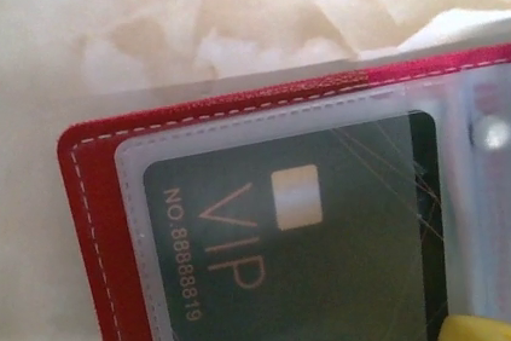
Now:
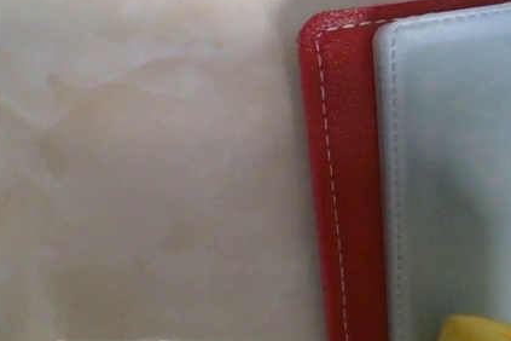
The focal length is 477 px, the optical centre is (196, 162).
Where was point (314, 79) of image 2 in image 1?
moved
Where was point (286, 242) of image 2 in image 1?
[40, 268]
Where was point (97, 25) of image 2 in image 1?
out of view
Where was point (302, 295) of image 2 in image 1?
[69, 318]
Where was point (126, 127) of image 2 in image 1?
out of view
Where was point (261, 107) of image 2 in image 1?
out of view
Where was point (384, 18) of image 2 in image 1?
moved
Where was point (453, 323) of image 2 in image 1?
on the gripper
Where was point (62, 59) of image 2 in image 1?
out of view
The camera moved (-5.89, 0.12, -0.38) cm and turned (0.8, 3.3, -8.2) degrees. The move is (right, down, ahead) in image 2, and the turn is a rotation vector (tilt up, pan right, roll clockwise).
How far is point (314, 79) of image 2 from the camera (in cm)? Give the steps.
In image 1: it moved, so can't triangulate
Depth ≈ 9.0 cm
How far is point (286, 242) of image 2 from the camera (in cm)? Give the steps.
In image 1: (40, 268)
Lens distortion: small
With the camera's turn undone = (40, 268) rotated by (-0.8, -3.3, 8.2) degrees = (-6, 251)
Disparity in x = -6 - 286 = -292 px
Pixels from centre = -6 - 196 = -202 px
Depth = (focal length · move right - pixels from centre · move ahead) / disparity = (477 · (-5.89) - (-202) · (-0.38)) / (-292) = (-2809.53 - 76.76) / (-292) = -2886.29 / (-292) = 9.9 cm
